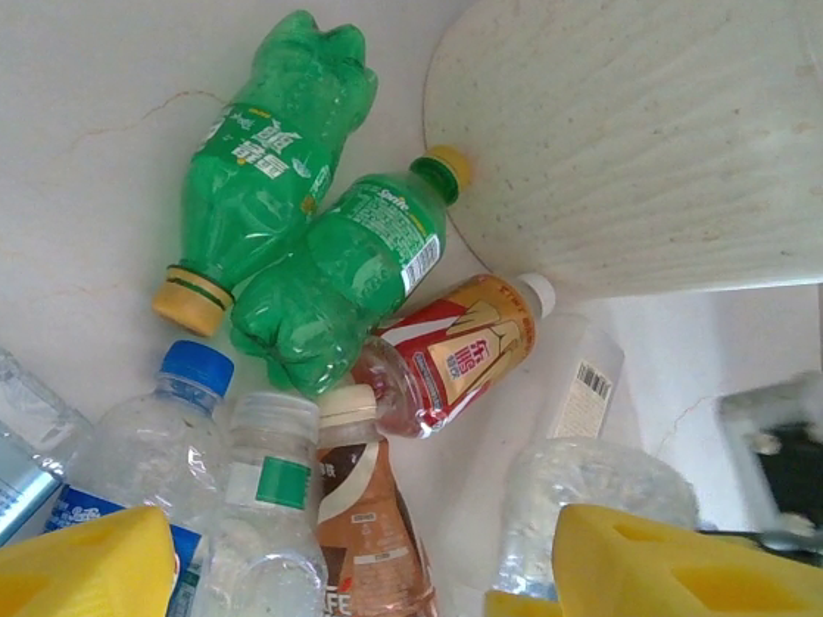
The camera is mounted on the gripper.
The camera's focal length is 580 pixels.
<question>Someone who gets it wrong says the blue-capped bottle at column 156, row 452 is on which side of the gripper in the camera view, left or right?</question>
<answer>right</answer>
<question>Suppose the picture is shown in a mirror. Does the green bottle at column 258, row 180 then appear on the right?</question>
<answer>yes</answer>
